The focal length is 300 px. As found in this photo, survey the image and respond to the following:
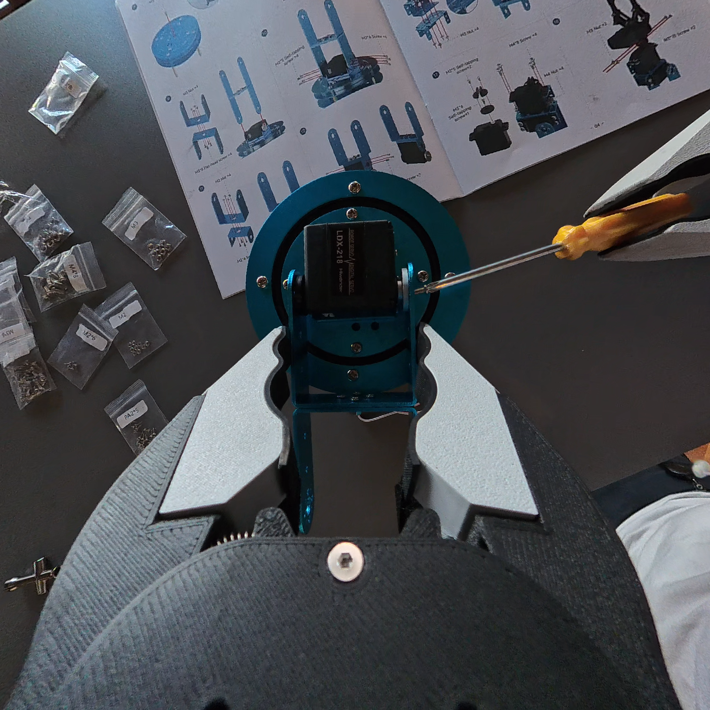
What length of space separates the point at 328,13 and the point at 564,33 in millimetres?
178

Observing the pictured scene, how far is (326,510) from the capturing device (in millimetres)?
232

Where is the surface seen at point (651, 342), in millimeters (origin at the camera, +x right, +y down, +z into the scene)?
(211, -9, 213)

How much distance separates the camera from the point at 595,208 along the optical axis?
15.3cm

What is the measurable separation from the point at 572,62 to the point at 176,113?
31.5cm

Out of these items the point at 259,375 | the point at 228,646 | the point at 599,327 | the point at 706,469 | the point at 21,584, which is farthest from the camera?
the point at 706,469

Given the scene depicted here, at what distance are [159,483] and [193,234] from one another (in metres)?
0.24

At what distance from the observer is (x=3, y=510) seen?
25.7 centimetres

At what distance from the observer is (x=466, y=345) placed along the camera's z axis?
0.23 m

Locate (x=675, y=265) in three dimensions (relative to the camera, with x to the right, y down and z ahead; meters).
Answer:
(0.228, -0.064, 0.212)

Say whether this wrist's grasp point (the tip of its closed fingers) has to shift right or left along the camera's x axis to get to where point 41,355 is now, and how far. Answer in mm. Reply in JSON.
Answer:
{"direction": "left", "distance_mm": 270}

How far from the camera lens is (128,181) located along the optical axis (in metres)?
0.26

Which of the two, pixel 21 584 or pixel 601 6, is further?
pixel 21 584

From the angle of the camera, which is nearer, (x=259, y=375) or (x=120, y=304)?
(x=259, y=375)

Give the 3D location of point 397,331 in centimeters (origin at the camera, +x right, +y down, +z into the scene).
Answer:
(2.2, -1.2, 15.1)

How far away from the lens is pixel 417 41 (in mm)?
233

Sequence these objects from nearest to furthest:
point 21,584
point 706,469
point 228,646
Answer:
point 228,646
point 21,584
point 706,469

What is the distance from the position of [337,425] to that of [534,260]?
194 mm

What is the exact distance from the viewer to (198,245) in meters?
0.25

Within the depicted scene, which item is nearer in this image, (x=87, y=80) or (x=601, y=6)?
(x=601, y=6)

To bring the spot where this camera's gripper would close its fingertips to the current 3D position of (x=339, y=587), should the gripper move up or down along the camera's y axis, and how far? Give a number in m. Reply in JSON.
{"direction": "down", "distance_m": 0.051}

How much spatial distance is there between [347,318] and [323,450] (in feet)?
0.44

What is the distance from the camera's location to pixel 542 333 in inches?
8.67

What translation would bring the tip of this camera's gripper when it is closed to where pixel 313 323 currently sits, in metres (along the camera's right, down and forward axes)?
(-0.021, -0.002, 0.001)

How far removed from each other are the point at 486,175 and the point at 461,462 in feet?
0.78

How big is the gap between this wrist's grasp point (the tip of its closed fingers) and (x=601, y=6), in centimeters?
31.4

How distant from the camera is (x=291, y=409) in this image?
0.772 ft
